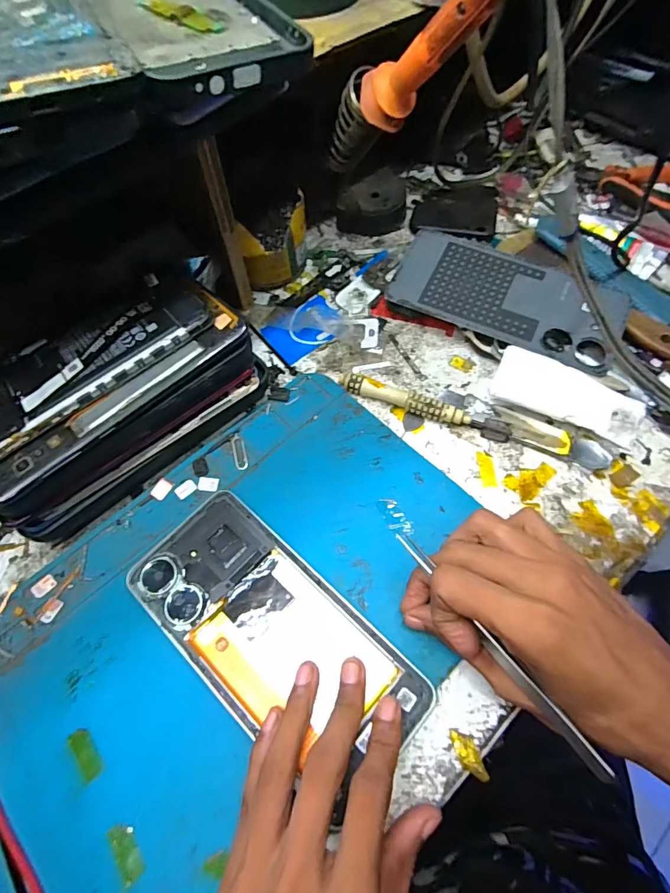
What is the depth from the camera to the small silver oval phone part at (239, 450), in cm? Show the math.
Edges: (235, 434), (243, 471)
Actual size across the line of sight ≈ 2.5 cm
Size in pixels = √((243 - 235)² + (471 - 434)²) = 38 px
Focal length ≈ 440 px
Distance = focal length × actual size / size in pixels = 440 × 2.5 / 38 = 28.9 cm
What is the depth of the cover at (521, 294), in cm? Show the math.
Edges: (402, 258), (621, 335)
Actual size across the line of sight ≈ 17.2 cm
Size in pixels = √((621 - 402)² + (335 - 258)²) = 232 px
Distance = focal length × actual size / size in pixels = 440 × 17.2 / 232 = 32.6 cm
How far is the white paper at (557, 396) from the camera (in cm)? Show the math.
Edges: (497, 369), (640, 422)
Actual size across the line of sight ≈ 10.2 cm
Size in pixels = √((640 - 497)² + (422 - 369)²) = 153 px
Distance = focal length × actual size / size in pixels = 440 × 10.2 / 153 = 29.3 cm
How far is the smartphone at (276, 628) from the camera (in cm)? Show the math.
Edges: (201, 507), (405, 737)
Actual size across the line of sight ≈ 16.5 cm
Size in pixels = √((405 - 201)² + (737 - 507)²) = 307 px
Distance = focal length × actual size / size in pixels = 440 × 16.5 / 307 = 23.6 cm
